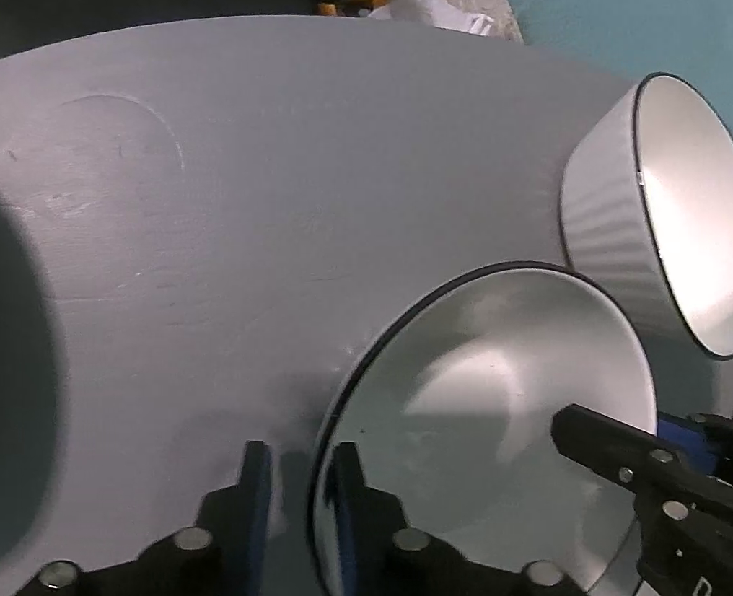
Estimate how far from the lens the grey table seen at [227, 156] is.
13cm.
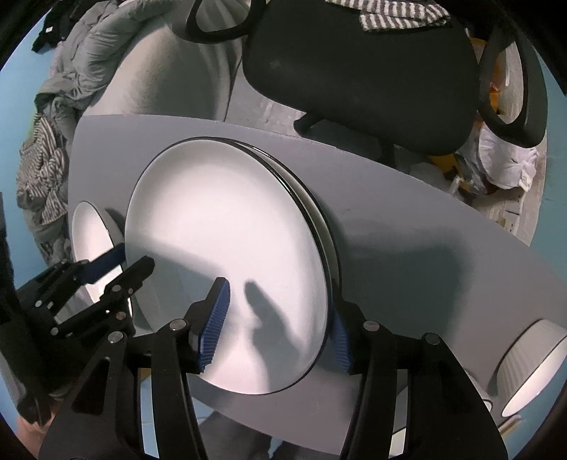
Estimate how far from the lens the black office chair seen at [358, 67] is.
27cm.
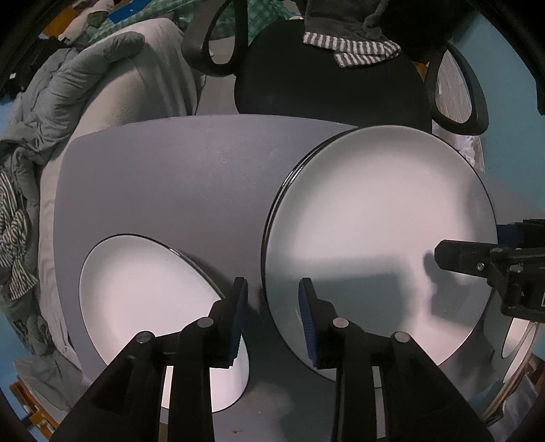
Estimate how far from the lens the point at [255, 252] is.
15cm.
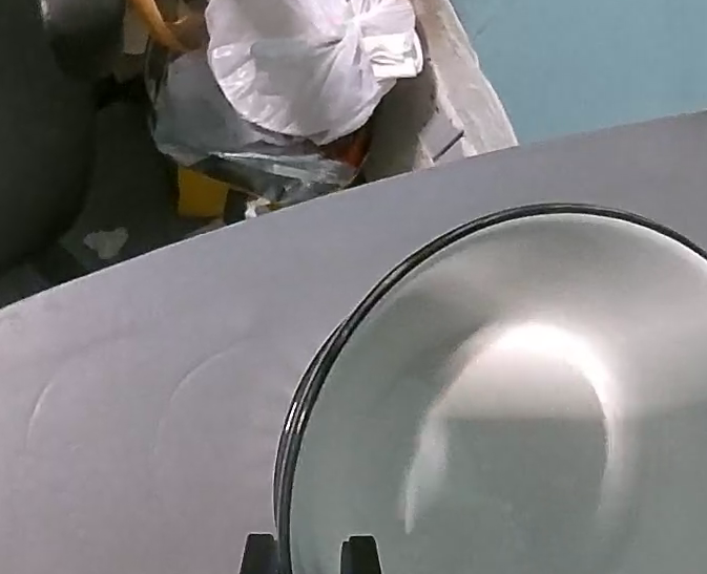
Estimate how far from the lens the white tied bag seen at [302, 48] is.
55cm.
